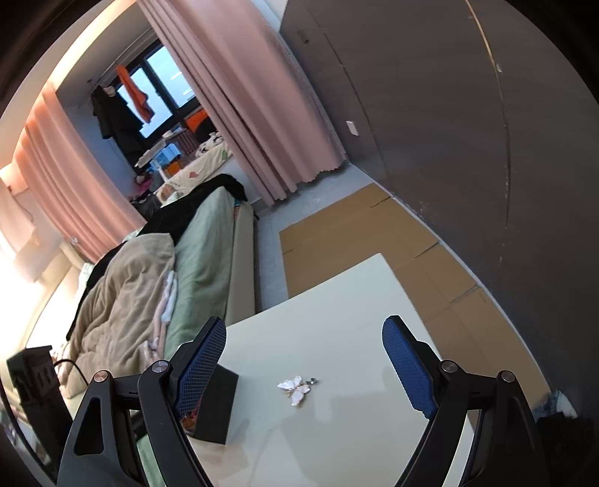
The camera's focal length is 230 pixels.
quick q: pixel <230, 124> farther from cam than pixel <142, 282>? True or false?
Answer: true
Is the camera more than 17cm away from the box located at <215, 405>? True or false?
Answer: true
please estimate depth for the pendant located at <297, 388>
(Unit: centimetres) Answer in a sentence.
Answer: Its depth is about 25.1cm.
Quick one: depth of pixel <298, 367>? (Unit: centimetres) Answer in a sentence.
Answer: That's 27.3cm.
What distance is pixel <300, 362> from the camera at? (Unit: centimetres) Answer in a sentence.
Answer: It's about 27.8cm away.
Going by depth from the camera, is pixel <178, 357> the nearer one relative to pixel <289, 336>? True or false?
Answer: true
Pixel <259, 208> is how far from the camera? (Unit: centimetres) Answer in a sentence.
Answer: The depth is 178.4cm.
Measure the pendant located at <297, 388> to the box located at <215, 405>, straight line. (Unit: centimetres) Tell me briefly.
Answer: Roughly 11.5cm in a straight line.
